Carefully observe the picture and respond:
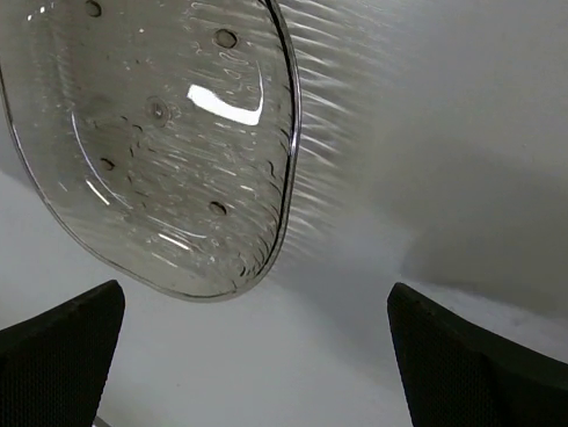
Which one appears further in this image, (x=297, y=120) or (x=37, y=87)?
(x=37, y=87)

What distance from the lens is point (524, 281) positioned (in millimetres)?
137

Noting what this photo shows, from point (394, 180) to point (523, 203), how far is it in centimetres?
3.7

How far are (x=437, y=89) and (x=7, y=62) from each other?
0.177 m

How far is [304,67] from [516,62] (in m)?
0.059

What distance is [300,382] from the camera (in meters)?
0.205

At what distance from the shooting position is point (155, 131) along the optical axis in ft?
0.607

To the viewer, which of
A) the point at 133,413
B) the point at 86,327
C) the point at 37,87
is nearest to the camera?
the point at 86,327

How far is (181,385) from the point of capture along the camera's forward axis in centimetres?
25.8

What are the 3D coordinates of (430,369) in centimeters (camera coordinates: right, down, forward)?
(3.5, 3.7, 10.8)

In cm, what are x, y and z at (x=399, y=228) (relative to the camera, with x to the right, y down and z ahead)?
(3.8, 0.5, 15.0)

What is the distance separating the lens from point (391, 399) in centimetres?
18.3

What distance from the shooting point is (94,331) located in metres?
0.122

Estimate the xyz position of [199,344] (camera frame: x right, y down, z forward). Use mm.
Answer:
(-44, 68, 231)

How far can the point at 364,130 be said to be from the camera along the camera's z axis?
0.468 feet

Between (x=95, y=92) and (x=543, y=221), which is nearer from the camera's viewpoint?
(x=543, y=221)

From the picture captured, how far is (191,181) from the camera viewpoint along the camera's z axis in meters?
0.187

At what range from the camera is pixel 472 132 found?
0.418 ft

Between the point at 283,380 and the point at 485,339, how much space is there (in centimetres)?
13.3

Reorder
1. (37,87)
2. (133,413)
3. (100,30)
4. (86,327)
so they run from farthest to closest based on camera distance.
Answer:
(133,413) > (37,87) > (100,30) > (86,327)

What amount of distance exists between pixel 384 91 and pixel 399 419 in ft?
0.432

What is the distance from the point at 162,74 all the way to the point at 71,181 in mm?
79

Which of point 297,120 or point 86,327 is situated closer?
point 86,327
